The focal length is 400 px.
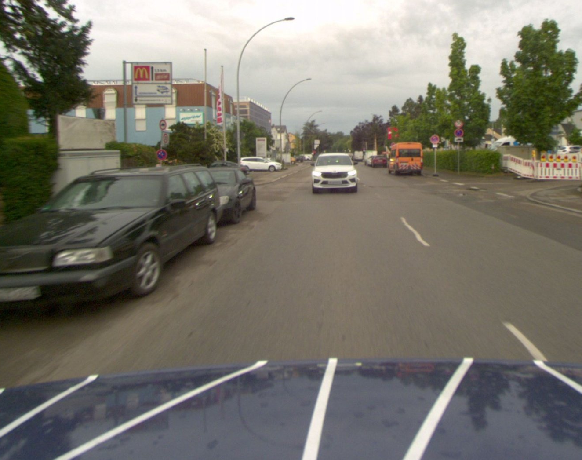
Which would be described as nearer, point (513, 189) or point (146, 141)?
point (513, 189)

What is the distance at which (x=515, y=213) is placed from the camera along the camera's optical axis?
10552 millimetres

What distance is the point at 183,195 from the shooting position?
6450 millimetres

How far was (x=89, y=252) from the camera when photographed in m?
4.23

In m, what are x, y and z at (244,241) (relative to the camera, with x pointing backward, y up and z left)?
(-8.25, -0.18, 0.86)

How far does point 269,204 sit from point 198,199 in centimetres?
726

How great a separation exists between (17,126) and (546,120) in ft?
77.5

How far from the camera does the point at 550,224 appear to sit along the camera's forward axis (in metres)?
8.82

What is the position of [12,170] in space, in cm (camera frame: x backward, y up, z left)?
(-759, 111, 487)

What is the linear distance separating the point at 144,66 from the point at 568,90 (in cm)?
2190

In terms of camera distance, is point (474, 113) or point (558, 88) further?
point (474, 113)

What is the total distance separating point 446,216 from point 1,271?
9202 millimetres

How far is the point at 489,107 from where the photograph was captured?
2730 cm

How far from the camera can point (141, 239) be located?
4.93 meters

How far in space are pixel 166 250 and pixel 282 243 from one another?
9.14 feet

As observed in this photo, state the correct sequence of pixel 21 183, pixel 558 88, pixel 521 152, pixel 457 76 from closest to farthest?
pixel 21 183 → pixel 558 88 → pixel 521 152 → pixel 457 76

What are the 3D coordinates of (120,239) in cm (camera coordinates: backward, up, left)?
(-461, -7, 179)

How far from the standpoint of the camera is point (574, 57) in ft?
63.2

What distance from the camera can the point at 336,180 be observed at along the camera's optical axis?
16588mm

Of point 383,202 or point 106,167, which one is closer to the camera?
point 106,167

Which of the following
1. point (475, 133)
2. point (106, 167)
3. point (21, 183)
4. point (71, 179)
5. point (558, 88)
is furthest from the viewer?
point (475, 133)

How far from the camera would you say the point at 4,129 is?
7.71 m

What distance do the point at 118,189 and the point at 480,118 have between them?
97.9 feet
